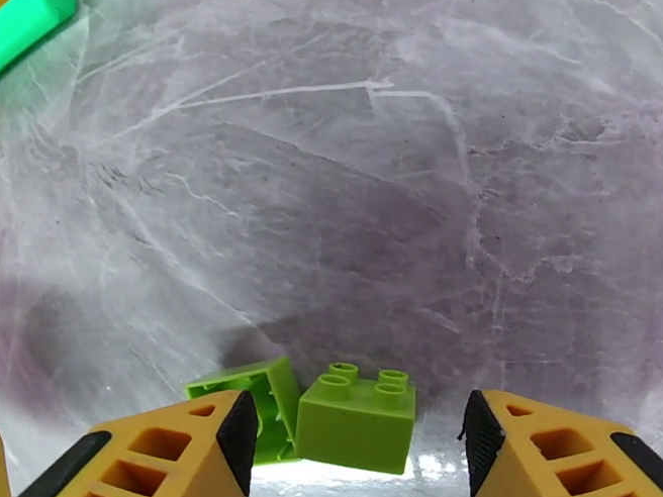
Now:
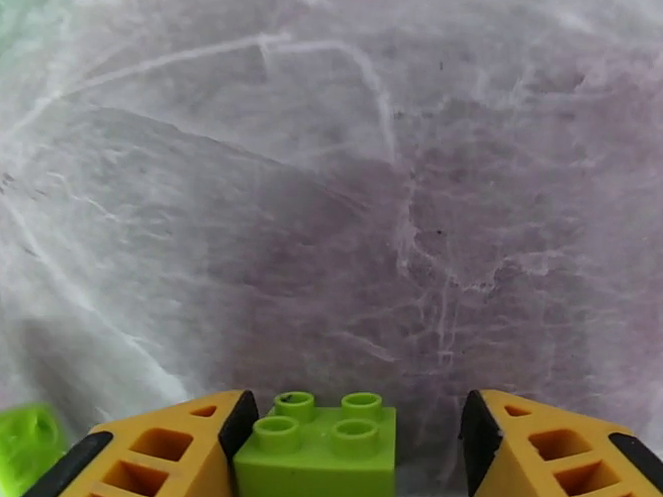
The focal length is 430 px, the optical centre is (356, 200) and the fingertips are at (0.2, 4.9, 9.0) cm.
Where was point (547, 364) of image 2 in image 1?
[569, 339]
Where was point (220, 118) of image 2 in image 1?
[335, 143]
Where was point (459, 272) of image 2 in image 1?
[509, 267]
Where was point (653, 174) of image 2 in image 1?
[653, 202]
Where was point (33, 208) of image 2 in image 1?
[147, 202]
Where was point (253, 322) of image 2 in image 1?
[354, 300]
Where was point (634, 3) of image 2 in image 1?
[647, 69]
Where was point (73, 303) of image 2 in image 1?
[185, 284]
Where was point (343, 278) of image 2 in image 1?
[426, 268]
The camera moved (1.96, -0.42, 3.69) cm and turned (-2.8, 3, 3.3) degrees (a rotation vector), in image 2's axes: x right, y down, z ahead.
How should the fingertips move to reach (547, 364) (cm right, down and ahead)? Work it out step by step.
Match in image 1: (569, 339)
Lens distortion: small
With the camera's turn undone = (569, 339) rotated by (2.8, -3, -3.3) degrees = (546, 302)
Disparity in y = 302 - 364 = -62 px
Pixels from centre = 302 - 200 = 102 px
Depth = (focal length * move down - pixels from centre * move ahead) / disparity = (430 * (-0.42) - 102 * 3.69) / (-62) = (-180.6 - 376.38) / (-62) = -556.98 / (-62) = 9.0 cm
Right of the camera: about 4.6 cm
Down from the camera: about 4.0 cm
Offset = (right, down, depth) - fingertips = (4.6, 4.0, 9.0) - (0.2, 4.9, 9.0) = (4.4, -0.9, 0.0) cm
Between the fingers? maybe
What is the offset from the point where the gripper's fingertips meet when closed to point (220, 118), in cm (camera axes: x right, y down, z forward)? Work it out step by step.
Match in image 1: (335, 143)
Lens distortion: too large to triangulate
Depth by eye: about 10.6 cm
Right of the camera: about -3.5 cm
Down from the camera: about -2.1 cm
Offset = (right, down, depth) - fingertips = (-3.5, -2.1, 10.6) - (0.2, 4.9, 9.0) = (-3.7, -7.0, 1.6) cm
Between the fingers? no
